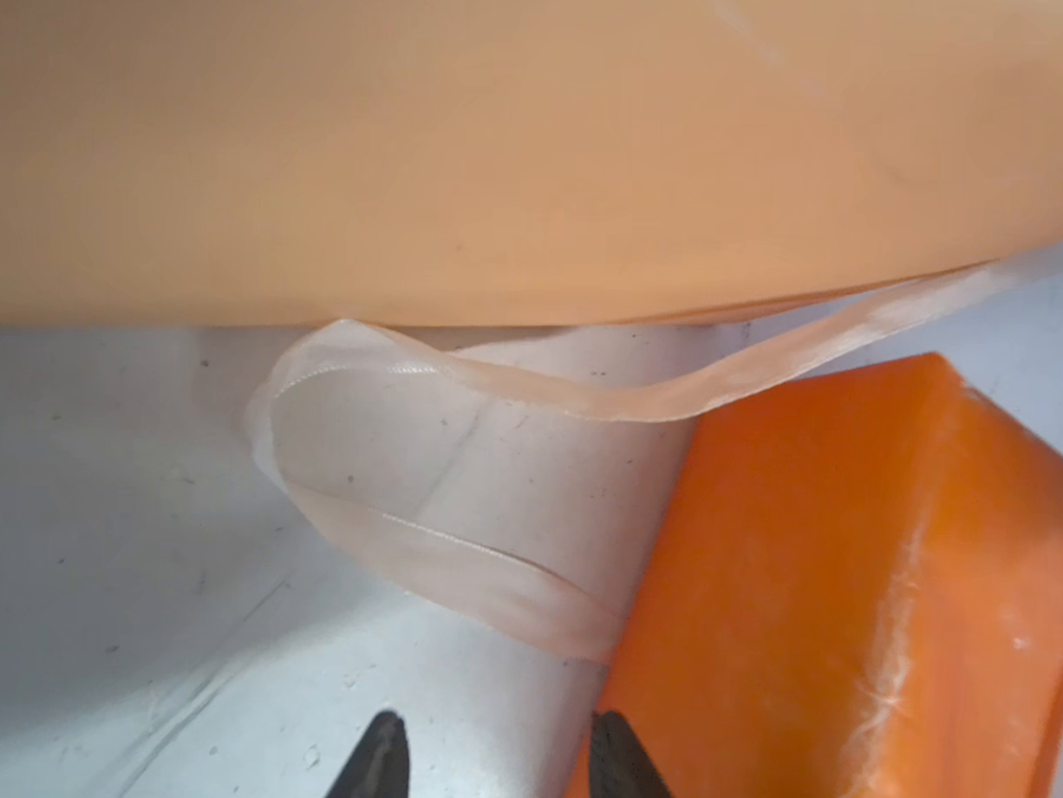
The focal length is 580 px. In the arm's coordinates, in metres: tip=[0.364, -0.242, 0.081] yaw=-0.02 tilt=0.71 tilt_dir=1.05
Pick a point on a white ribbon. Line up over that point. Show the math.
White ribbon: at (409, 551)
Where the gripper would land: (419, 657)
Gap right in the picture ≈ -0.003 m
Gap up in the picture ≈ 0.025 m
Picture right, in the arm's axes = (cos(yaw), sin(yaw)) = (cos(-0.02), sin(-0.02)) = (1.000, -0.020)
Picture up, in the arm's axes = (-sin(yaw), cos(yaw)) = (0.020, 1.000)
Move = gap right × picture right + gap up × picture up = -0.003 × (1.000, -0.020) + 0.025 × (0.020, 1.000) = (-0.003, 0.025) m
New position = tip + move = (0.364, -0.242) + (-0.003, 0.025) = (0.361, -0.217) m
Distance to move = √((-0.003)² + 0.025²) = 0.025 m
Lined up already (within 0.02 m)? 0.025 ≥ 0.02, so no
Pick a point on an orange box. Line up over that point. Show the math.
Orange box: at (860, 623)
Where the gripper would land: (419, 657)
Gap right in the picture ≈ 0.066 m
Gap up in the picture ≈ 0.015 m
Picture right, in the arm's axes = (cos(yaw), sin(yaw)) = (cos(-0.02), sin(-0.02)) = (1.000, -0.020)
Picture up, in the arm's axes = (-sin(yaw), cos(yaw)) = (0.020, 1.000)
Move = gap right × picture right + gap up × picture up = 0.066 × (1.000, -0.020) + 0.015 × (0.020, 1.000) = (0.066, 0.014) m
New position = tip + move = (0.364, -0.242) + (0.066, 0.014) = (0.430, -0.228) m
Distance to move = √(0.066² + 0.014²) = 0.067 m
Lined up already (within 0.02 m)? 0.067 ≥ 0.02, so no
